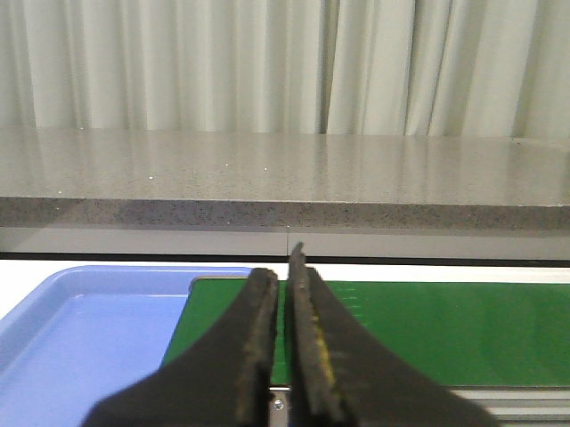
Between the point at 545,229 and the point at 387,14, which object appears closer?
the point at 545,229

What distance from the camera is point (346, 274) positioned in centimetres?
61.2

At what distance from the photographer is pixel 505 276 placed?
60.8 centimetres

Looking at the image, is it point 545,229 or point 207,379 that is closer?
point 207,379

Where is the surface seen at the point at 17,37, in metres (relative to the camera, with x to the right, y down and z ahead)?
(-0.665, -0.387, 1.089)

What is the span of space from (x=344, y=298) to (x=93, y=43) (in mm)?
990

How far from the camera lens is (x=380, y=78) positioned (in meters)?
1.15

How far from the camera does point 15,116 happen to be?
3.804 feet

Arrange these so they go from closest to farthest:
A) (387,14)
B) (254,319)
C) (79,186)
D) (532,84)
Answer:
1. (254,319)
2. (79,186)
3. (387,14)
4. (532,84)

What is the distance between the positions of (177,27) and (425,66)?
64.1cm

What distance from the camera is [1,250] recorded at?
2.109ft

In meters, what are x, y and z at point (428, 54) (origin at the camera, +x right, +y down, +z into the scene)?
(0.368, -0.358, 1.130)

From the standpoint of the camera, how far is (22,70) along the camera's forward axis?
3.672 feet

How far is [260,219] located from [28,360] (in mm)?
317

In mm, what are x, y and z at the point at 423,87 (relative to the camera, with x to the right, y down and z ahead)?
(363, -280, 1157)

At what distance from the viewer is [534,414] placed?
12.13 inches

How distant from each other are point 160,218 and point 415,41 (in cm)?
84.5

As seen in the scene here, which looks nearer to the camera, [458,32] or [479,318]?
[479,318]

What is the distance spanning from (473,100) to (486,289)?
91.8cm

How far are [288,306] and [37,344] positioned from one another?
0.44 m

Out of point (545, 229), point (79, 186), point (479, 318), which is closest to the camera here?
point (479, 318)

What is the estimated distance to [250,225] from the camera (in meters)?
0.63

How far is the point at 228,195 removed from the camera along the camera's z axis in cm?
63.6
